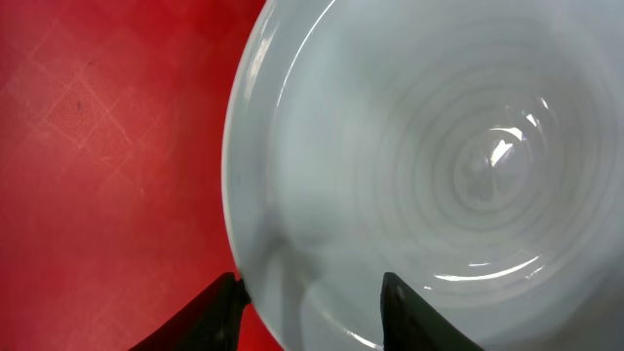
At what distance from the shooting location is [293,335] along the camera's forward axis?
11.1 centimetres

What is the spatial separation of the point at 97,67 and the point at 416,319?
0.110 m

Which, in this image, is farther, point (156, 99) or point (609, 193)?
point (609, 193)

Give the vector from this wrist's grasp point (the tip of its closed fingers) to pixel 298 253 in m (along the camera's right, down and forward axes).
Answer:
(-0.004, -0.006, 0.017)

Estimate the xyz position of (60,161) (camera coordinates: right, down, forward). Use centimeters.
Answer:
(-7.8, -0.5, 9.7)

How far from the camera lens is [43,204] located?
0.324 ft

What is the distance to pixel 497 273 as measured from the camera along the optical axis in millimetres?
125

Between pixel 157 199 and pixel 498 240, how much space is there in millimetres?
127

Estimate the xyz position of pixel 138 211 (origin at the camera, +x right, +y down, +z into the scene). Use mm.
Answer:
(-58, 12, 105)

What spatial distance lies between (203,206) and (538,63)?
0.129m

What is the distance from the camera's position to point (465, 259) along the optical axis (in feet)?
0.400

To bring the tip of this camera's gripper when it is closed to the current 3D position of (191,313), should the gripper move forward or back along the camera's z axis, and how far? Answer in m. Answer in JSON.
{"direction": "back", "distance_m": 0.028}

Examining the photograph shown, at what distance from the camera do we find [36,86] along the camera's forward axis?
92mm

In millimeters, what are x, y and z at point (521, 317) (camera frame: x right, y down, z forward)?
(84, 57, 126)

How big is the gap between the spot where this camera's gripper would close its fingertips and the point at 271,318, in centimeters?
2.2

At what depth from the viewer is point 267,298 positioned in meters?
0.106

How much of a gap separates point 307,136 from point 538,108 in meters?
0.084

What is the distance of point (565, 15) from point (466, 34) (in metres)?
0.035

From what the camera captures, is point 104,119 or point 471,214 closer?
point 104,119

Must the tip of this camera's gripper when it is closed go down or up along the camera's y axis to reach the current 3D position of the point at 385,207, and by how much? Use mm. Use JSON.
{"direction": "up", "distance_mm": 23}

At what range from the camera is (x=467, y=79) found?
0.109 m

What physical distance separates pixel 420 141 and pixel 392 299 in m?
0.054

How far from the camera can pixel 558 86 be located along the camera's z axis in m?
0.111

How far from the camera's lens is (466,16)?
104 millimetres
